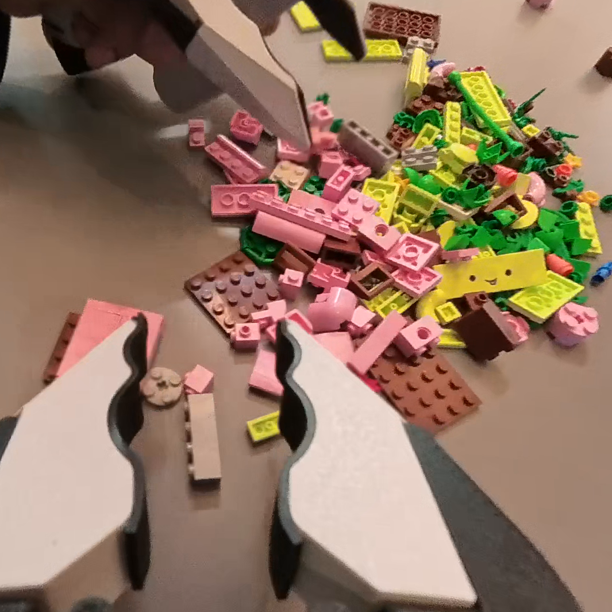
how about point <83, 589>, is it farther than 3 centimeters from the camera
yes
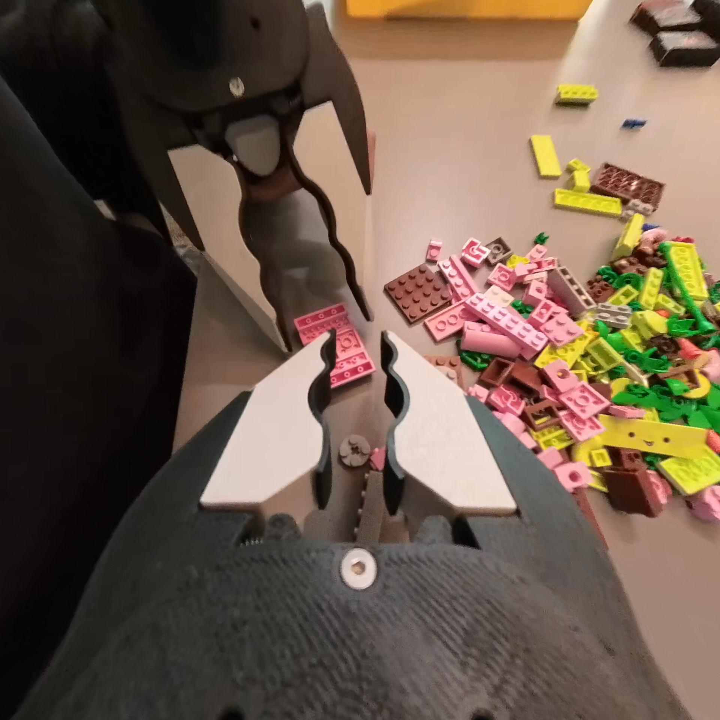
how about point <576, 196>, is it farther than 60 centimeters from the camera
no
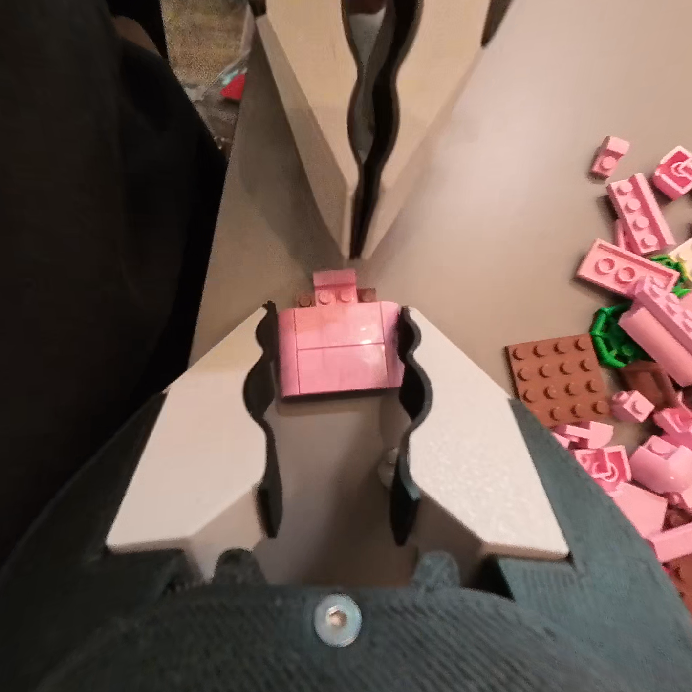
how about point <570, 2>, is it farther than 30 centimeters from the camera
no
